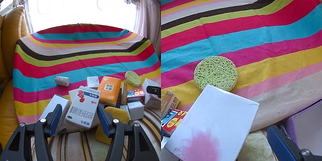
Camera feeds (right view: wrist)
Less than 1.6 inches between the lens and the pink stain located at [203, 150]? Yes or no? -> No.
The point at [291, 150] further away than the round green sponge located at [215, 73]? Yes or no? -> No.
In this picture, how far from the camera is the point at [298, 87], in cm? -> 22.9
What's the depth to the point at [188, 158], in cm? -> 8.6
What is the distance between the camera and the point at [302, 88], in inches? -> 9.0
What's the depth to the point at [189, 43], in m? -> 0.264
